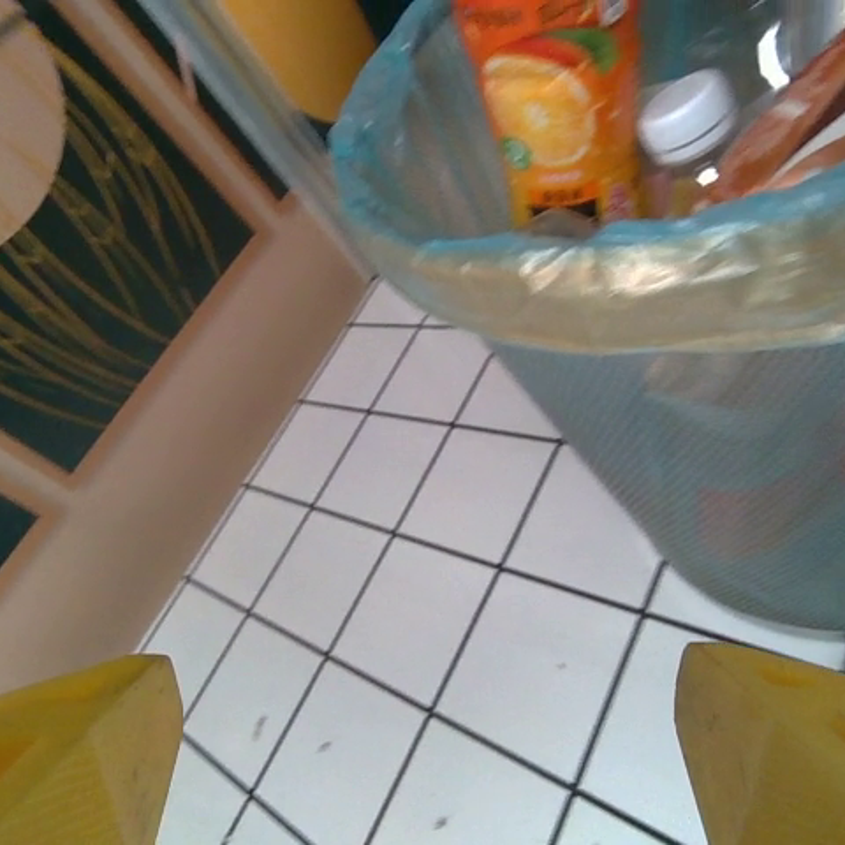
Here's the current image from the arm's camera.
| claw alignment to the orange-labelled bottle at (551, 106) (cm) | right: 4.8 and up: 6.5 |
| the orange-labelled bottle at (551, 106) along-axis offset from the gripper tips (cm) | 20.4 |
